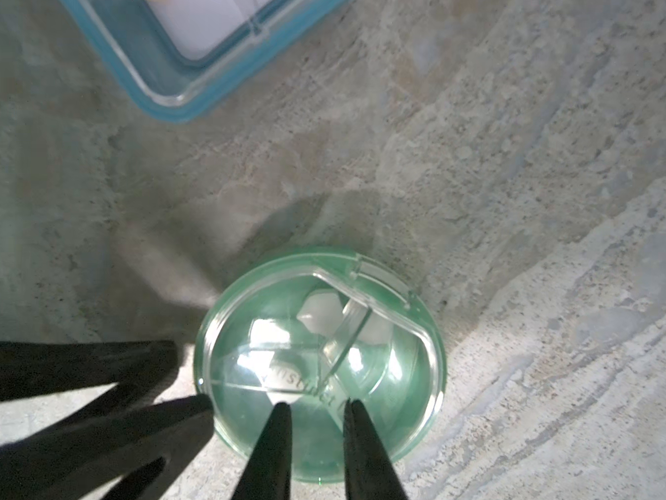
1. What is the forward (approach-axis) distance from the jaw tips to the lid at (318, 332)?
Something like 1.8 cm.
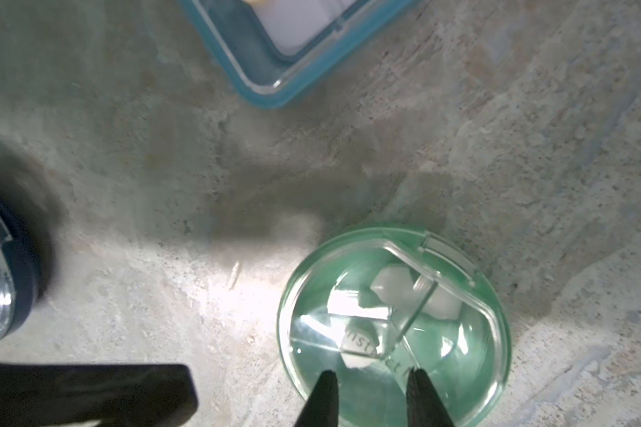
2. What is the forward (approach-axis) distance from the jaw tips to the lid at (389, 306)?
Something like 2.1 cm.
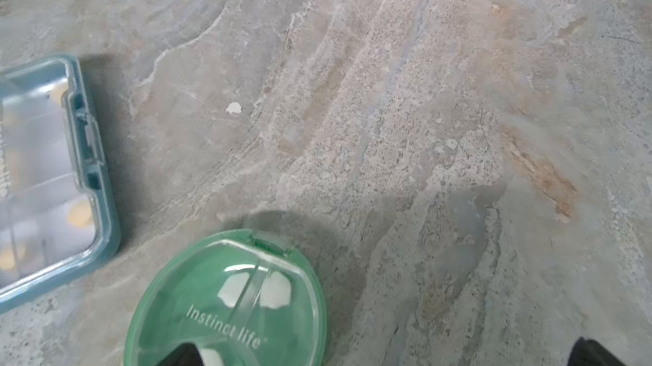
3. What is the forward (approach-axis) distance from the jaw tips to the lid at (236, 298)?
Something like 4.7 cm.
